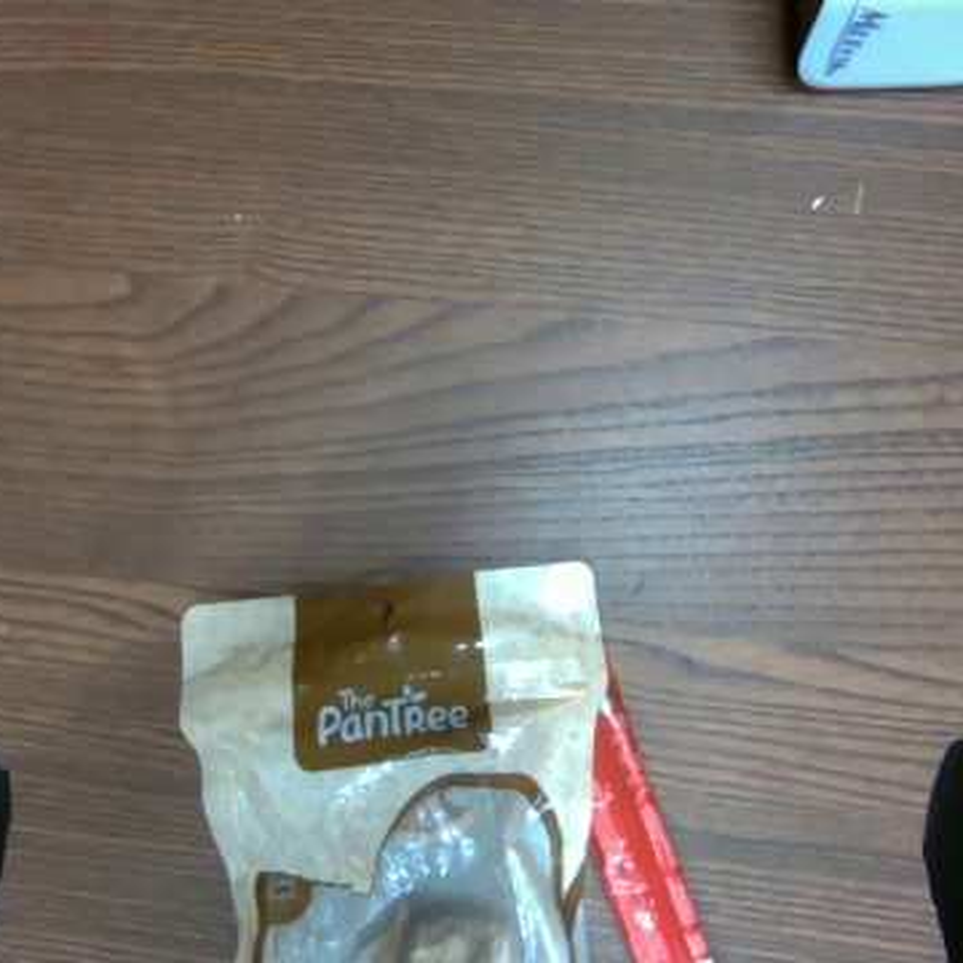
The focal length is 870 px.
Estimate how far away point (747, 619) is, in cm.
33.2
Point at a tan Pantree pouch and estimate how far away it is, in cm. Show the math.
Location: (389, 710)
Edges: (201, 763), (589, 763)
Size in the image = 589 − 201 = 388 px
True size ≈ 14.2 cm
Depth = focal length × true size / size in the image = 870 × 14.2 / 388 = 31.8 cm
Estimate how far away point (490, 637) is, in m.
0.315
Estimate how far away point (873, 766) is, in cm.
32.5
